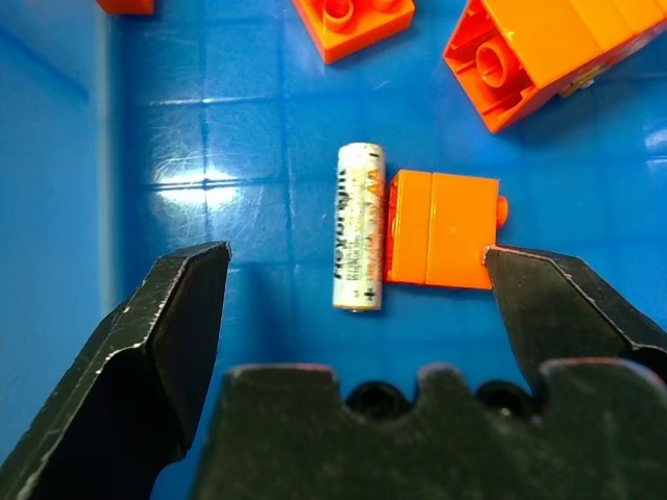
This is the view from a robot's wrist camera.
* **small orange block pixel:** [442, 228]
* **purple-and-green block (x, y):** not in frame
